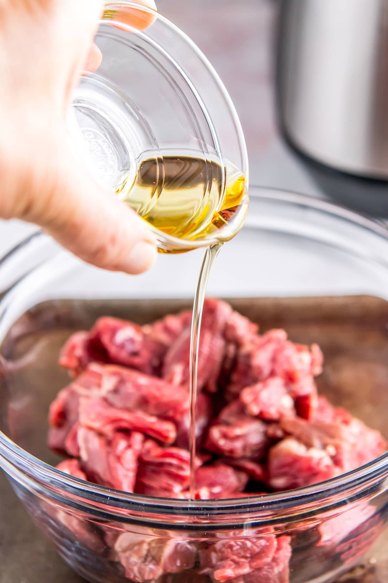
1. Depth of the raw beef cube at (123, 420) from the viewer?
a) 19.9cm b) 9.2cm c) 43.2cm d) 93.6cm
c
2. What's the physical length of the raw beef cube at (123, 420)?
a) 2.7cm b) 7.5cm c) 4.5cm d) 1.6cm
c
